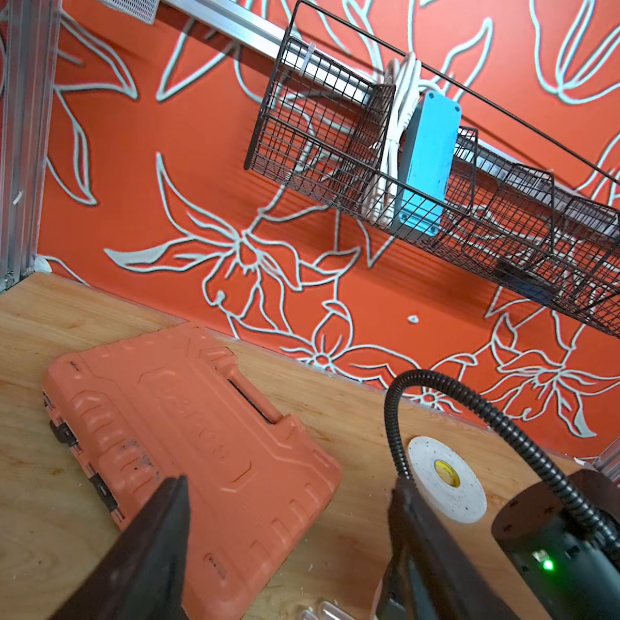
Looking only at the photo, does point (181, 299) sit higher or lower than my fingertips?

higher

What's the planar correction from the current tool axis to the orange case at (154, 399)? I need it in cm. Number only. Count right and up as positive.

[-13.8, -15.0]

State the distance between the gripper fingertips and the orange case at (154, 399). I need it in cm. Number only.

28.8

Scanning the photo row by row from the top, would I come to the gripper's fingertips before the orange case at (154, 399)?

no

